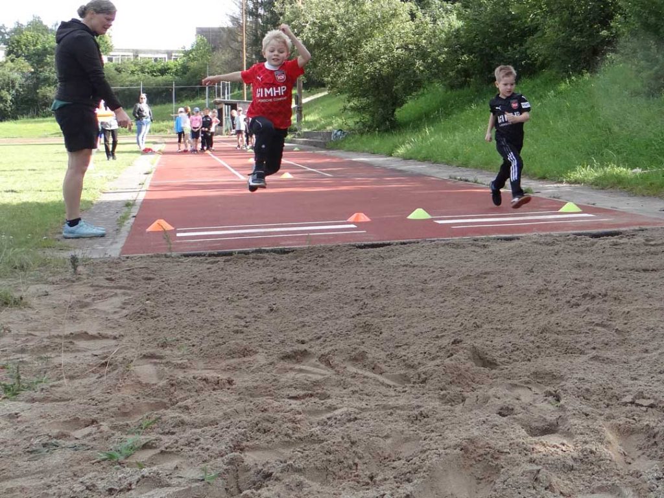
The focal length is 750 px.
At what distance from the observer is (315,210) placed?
10203mm

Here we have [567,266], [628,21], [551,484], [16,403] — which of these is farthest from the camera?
[628,21]

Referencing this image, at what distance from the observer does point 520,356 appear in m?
3.73

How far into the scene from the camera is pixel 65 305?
495cm

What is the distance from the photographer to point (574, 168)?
1362 cm

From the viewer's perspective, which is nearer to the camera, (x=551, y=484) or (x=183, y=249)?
(x=551, y=484)

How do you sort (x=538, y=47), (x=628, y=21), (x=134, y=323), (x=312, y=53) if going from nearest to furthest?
1. (x=134, y=323)
2. (x=628, y=21)
3. (x=538, y=47)
4. (x=312, y=53)

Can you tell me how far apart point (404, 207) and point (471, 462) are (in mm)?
7690

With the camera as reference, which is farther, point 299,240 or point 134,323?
point 299,240

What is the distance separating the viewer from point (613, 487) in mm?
2408

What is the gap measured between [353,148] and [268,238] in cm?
2150

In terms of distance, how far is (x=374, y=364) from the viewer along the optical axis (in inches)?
145

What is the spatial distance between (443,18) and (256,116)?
2463 centimetres

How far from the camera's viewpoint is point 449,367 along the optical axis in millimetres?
3545

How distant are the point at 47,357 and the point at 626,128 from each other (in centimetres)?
1346

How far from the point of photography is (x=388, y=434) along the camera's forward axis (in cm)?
285

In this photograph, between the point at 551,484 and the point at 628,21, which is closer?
the point at 551,484

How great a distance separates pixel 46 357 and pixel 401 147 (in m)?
20.2

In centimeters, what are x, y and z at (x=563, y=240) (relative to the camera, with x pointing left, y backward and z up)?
(-206, -670, 8)

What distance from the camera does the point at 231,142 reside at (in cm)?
4012

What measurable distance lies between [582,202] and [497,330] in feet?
21.6

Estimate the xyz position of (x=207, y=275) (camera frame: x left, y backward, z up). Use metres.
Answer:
(0.95, -5.77, -0.20)

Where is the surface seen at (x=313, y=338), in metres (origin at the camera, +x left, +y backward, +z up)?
(0.10, -4.14, -0.49)
